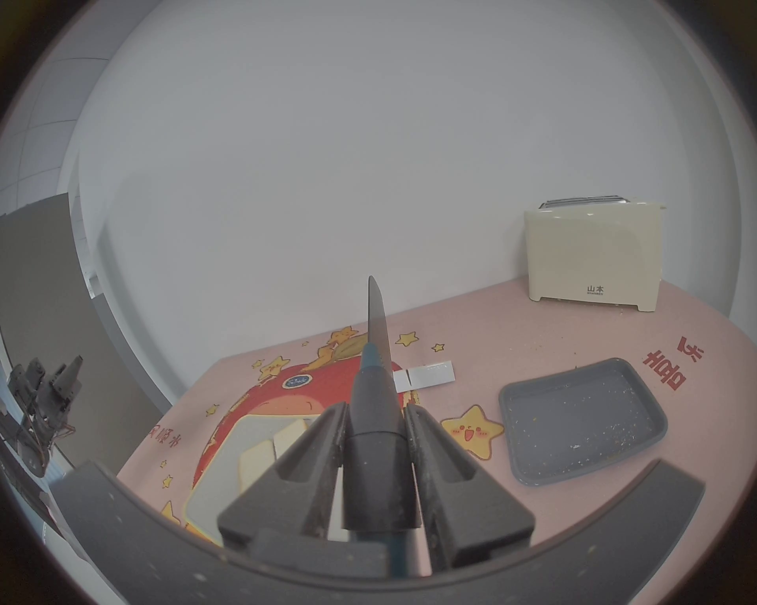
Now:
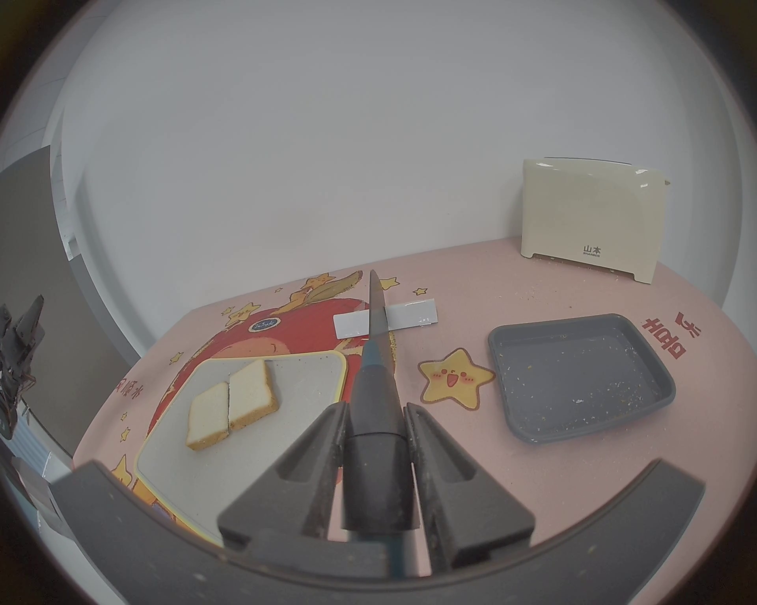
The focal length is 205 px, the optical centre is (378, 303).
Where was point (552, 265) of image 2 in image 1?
[559, 306]
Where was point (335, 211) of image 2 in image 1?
[353, 271]
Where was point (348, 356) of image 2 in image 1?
hidden
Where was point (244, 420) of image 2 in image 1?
hidden
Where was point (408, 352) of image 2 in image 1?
[431, 410]
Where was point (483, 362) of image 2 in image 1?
[494, 417]
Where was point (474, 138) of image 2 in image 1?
[476, 189]
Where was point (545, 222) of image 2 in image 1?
[548, 268]
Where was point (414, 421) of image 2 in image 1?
on the gripper
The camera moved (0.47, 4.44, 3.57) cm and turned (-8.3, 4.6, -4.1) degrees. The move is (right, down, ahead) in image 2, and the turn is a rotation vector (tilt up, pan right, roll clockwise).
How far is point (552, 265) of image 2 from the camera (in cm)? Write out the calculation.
In image 1: (559, 306)
Lens distortion: too large to triangulate
Depth ≈ 26.0 cm
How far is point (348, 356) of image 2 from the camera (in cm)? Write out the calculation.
In image 1: hidden, so can't triangulate
Depth ≈ 20.9 cm
